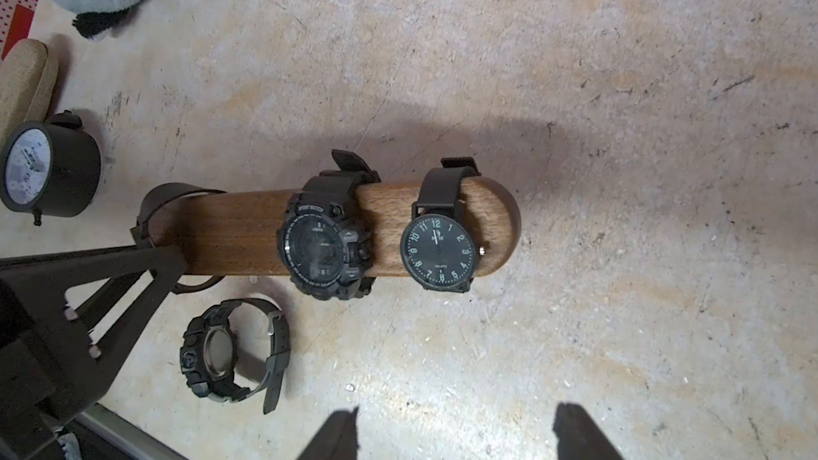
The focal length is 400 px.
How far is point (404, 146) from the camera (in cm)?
31.5
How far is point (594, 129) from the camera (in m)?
0.27
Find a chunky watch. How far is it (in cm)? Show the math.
Position in the image: (208, 355)
Edge pixels: (184, 336), (288, 362)
Apparent size = √((288 − 184)² + (362 − 336)²) = 107 px
Real size ≈ 7.6 cm
Depth = focal length × real size ÷ apparent size = 400 × 7.6 ÷ 107 = 28.4 cm
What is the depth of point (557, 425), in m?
0.10
